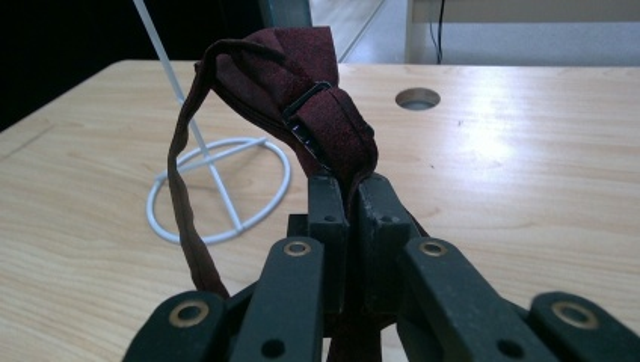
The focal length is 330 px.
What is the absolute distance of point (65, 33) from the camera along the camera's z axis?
735mm

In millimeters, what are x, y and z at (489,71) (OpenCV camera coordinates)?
(204, -131, 391)

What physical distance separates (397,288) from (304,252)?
25 mm

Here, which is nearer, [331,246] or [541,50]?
[331,246]

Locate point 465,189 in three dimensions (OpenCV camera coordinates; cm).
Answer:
(11.9, 0.7, 26.6)

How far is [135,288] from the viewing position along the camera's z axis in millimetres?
242

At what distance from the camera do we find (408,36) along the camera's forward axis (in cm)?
146.8

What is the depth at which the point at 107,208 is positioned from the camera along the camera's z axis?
31.0 centimetres

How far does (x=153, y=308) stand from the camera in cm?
22.8

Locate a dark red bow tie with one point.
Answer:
[317,106]

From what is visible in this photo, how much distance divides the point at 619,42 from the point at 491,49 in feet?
1.90

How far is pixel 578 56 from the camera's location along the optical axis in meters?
1.62

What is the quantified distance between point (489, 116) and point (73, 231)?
41.1cm

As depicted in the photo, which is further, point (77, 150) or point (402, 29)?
point (402, 29)

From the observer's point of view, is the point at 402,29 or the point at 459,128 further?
the point at 402,29

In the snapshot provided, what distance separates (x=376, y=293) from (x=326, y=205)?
24mm

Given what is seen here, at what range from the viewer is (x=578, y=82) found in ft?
1.15

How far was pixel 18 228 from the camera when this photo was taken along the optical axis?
1.011 feet
